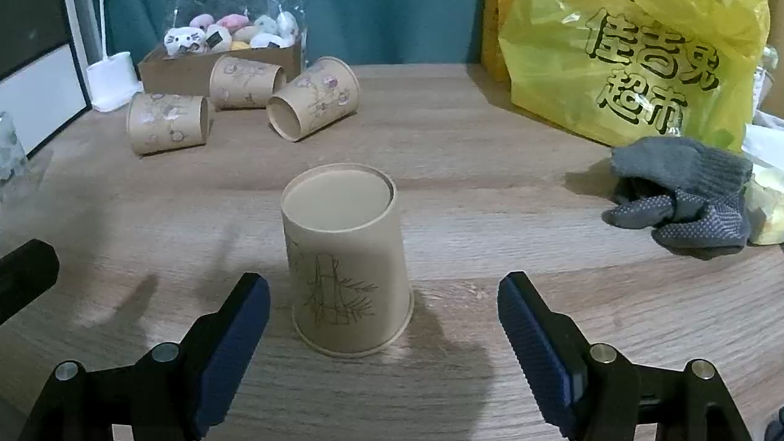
- Please give distance of the white desk lamp located at 111,77 from the paper cup located at 353,298.
a) 0.289 meters
b) 0.607 meters
- b)
- To pick up the paper cup located at 353,298, how wide is it across?
a) 0.010 meters
b) 0.031 meters
c) 0.054 meters
d) 0.018 meters
- c)
- Camera distance of the white desk lamp located at 111,77?
a) 0.506 meters
b) 0.910 meters
- a)
- I'd like to know the distance between the yellow bag located at 618,46 and the cardboard box located at 186,74.
a) 0.198 meters
b) 0.563 meters
c) 0.334 meters
d) 0.117 meters
- b)
- Range to the paper cup located at 353,298?
a) 0.107 meters
b) 0.167 meters
- b)
